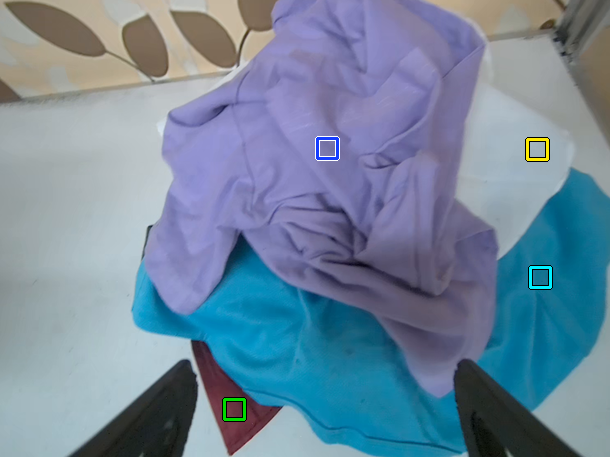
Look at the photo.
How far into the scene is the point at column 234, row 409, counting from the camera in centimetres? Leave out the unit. 24.6
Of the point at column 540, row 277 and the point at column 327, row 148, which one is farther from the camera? point at column 540, row 277
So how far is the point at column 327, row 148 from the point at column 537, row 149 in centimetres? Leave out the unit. 19.0
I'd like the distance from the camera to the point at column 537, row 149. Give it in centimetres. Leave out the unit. 22.3
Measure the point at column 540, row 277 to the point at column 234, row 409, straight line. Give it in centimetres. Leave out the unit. 28.2
